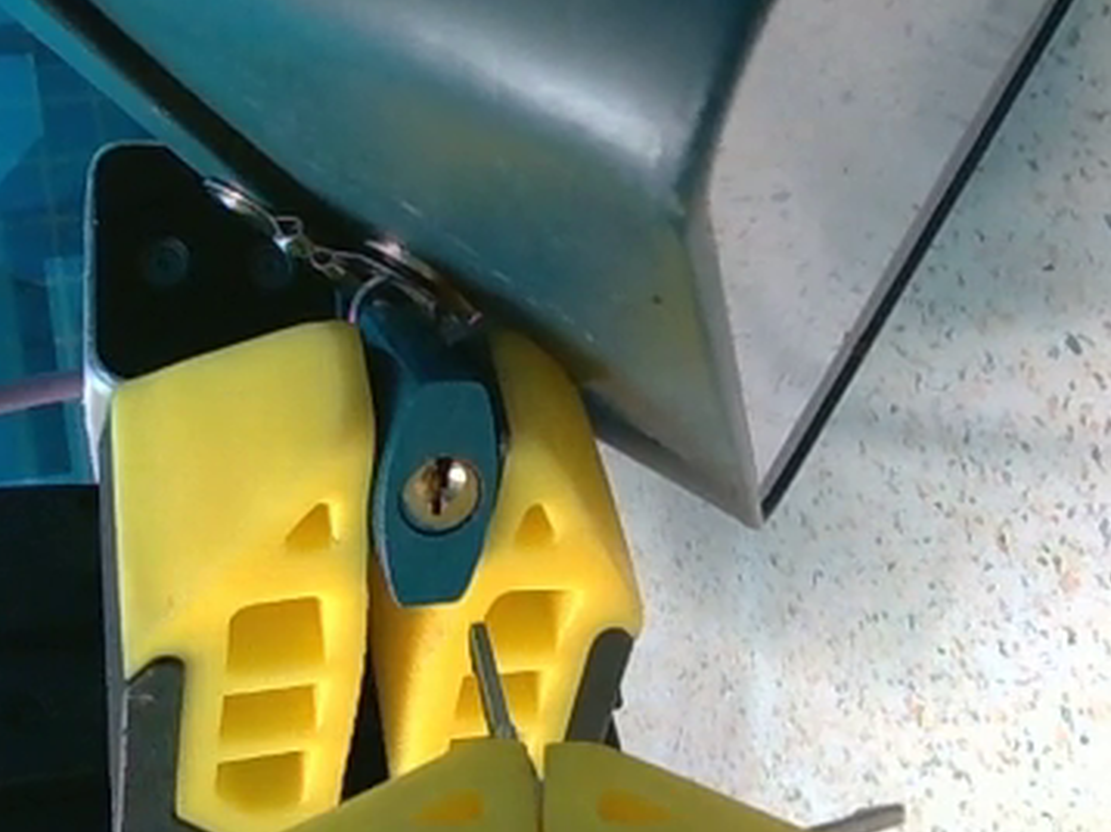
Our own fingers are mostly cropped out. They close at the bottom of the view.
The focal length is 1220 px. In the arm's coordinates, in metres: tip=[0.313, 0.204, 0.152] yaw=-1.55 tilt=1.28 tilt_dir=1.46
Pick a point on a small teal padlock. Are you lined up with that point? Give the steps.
Small teal padlock: pixel (439, 492)
Spot straight below the gripper: right of the picture
Error right in the picture: about -0.037 m
Error up in the picture: about 0.010 m
Picture right, in the arm's axes = (cos(yaw), sin(yaw)) = (cos(-1.55), sin(-1.55)) = (0.021, -1.000)
Picture up, in the arm's axes = (-sin(yaw), cos(yaw)) = (1.000, 0.021)
Move = error right * picture right + error up * picture up = -0.037 * (0.021, -1.000) + 0.010 * (1.000, 0.021) = (0.009, 0.037) m
New position = tip + move = (0.313, 0.204) + (0.009, 0.037) = (0.322, 0.241) m
Length of the move = sqrt(0.009^2 + 0.037^2) = 0.038 m
Lined up (within 0.02 m)? 0.038 >= 0.02, so no
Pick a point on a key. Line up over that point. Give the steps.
Key: pixel (488, 690)
Spot straight below the gripper: right of the picture
Error right in the picture: about -0.039 m
Error up in the picture: about -0.016 m
Picture right, in the arm's axes = (cos(yaw), sin(yaw)) = (cos(-1.55), sin(-1.55)) = (0.021, -1.000)
Picture up, in the arm's axes = (-sin(yaw), cos(yaw)) = (1.000, 0.021)
Move = error right * picture right + error up * picture up = -0.039 * (0.021, -1.000) + (-0.016) * (1.000, 0.021) = (-0.017, 0.039) m
New position = tip + move = (0.313, 0.204) + (-0.017, 0.039) = (0.296, 0.243) m
Length of the move = sqrt((-0.017)^2 + 0.039^2) = 0.043 m
Lined up before the move (within 0.02 m)? 0.043 >= 0.02, so no
